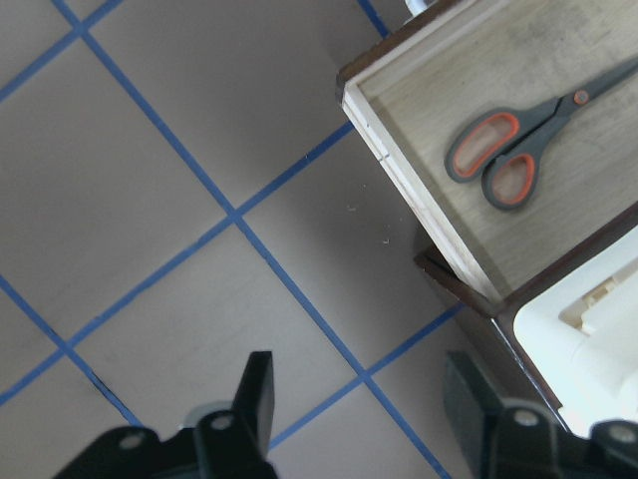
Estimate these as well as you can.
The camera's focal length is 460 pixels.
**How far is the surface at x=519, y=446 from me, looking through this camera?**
Around 9.7cm.

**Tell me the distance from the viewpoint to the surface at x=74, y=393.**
Around 51.3cm.

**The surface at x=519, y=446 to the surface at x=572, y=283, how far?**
Around 25.5cm.

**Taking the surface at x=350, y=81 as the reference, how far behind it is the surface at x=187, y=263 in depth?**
Around 14.8cm.

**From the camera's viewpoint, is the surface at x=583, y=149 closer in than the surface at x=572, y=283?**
No.

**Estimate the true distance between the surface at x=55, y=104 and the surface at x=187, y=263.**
Around 21.4cm.

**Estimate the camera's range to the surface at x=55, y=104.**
Around 47.7cm.

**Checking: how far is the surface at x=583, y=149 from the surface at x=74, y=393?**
Around 56.6cm.

